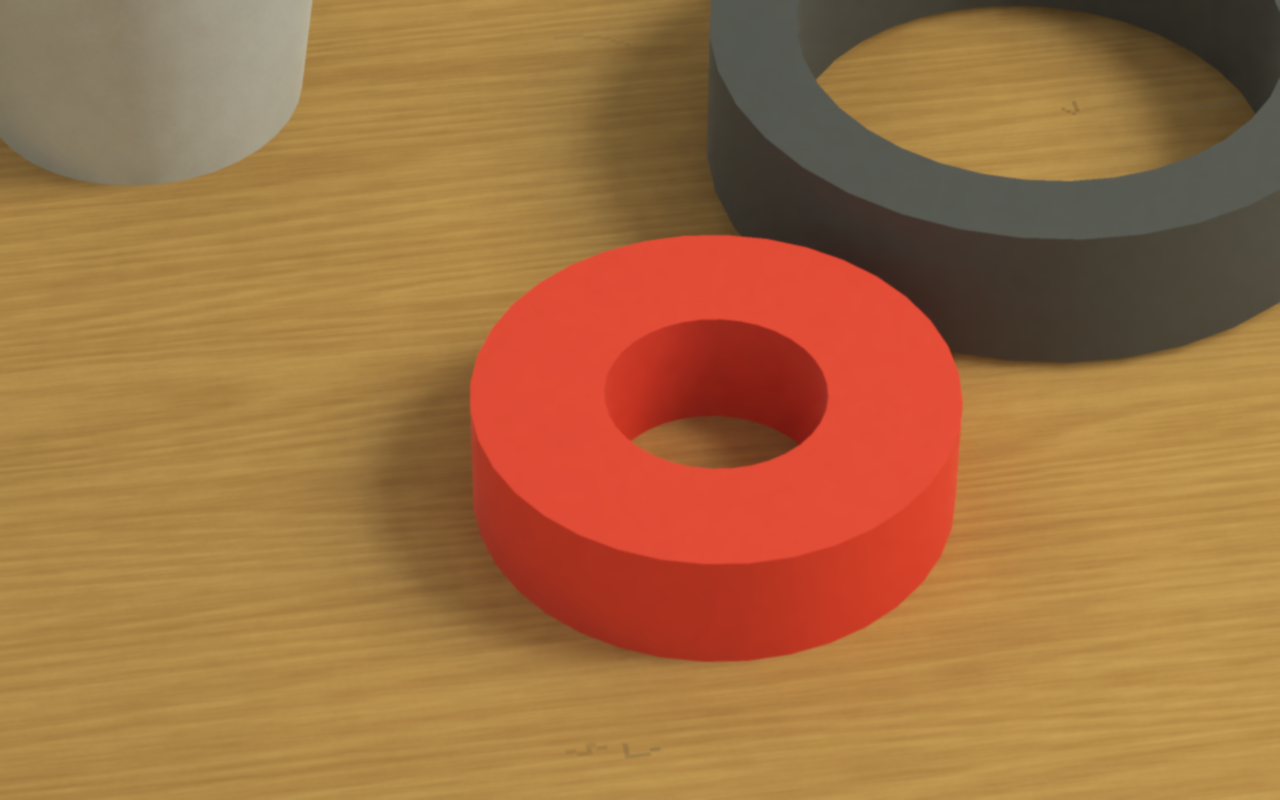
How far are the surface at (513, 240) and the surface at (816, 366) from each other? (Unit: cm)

Estimated: 7.0 centimeters.

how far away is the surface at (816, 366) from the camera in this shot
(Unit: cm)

Looks like 60.3 centimeters.

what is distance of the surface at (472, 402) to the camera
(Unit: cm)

It's 59.6 centimeters away.

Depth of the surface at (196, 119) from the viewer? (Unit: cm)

Looks like 65.4 centimeters.

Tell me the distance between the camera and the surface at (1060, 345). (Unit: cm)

I'd say 62.7 centimeters.

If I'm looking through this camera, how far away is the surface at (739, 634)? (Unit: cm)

About 58.1 centimeters from the camera.

